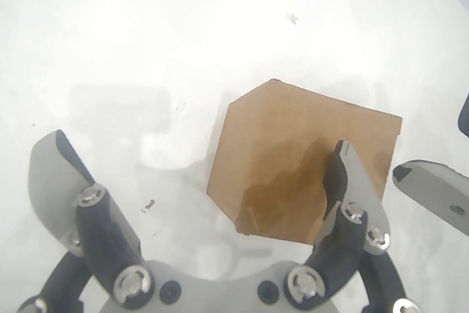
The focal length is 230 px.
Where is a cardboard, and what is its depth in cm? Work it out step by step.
Location: (282, 132)
Edges: (282, 239), (321, 95)
Size in the image = √((321 - 282)² + (239 - 95)²) = 149 px
Real size ≈ 7.9 cm
Depth = focal length × real size / size in the image = 230 × 7.9 / 149 = 12.2 cm
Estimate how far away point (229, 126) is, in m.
0.173
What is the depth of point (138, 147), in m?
0.177
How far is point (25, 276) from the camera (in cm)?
15.3
